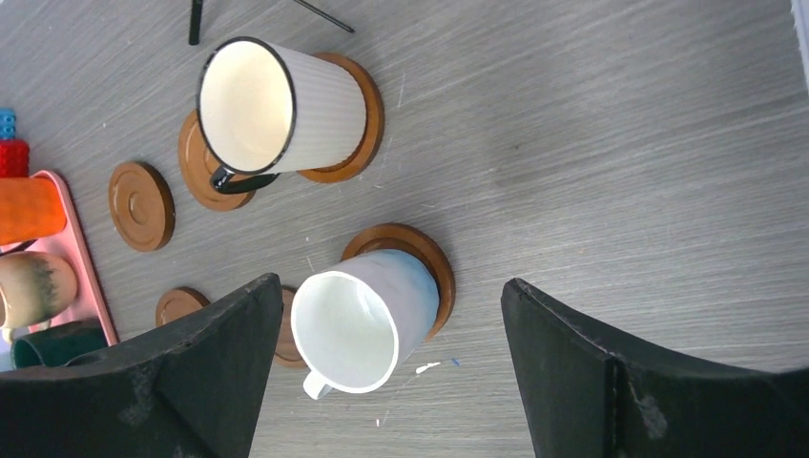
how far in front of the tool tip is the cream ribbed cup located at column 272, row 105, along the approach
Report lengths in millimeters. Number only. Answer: 219
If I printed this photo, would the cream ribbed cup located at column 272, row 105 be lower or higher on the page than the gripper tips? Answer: higher
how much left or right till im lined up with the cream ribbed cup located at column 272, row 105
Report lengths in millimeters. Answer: 102 to the left
